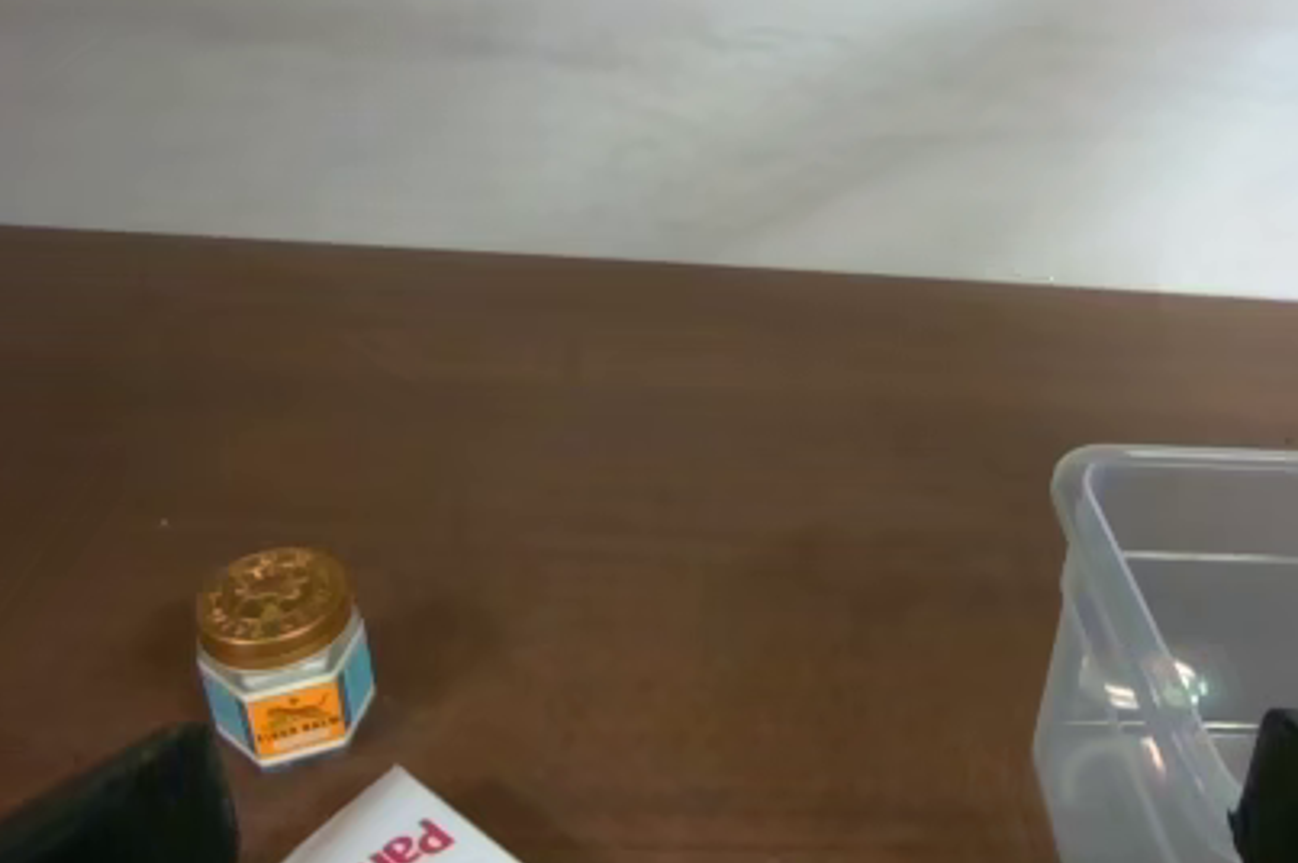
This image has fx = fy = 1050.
Seen from the camera, the small gold-lidded jar at pixel (281, 626) lies at a depth of 27.2 centimeters.
Taking its longest dimension, the small gold-lidded jar at pixel (281, 626) measures about 5.8 centimeters.
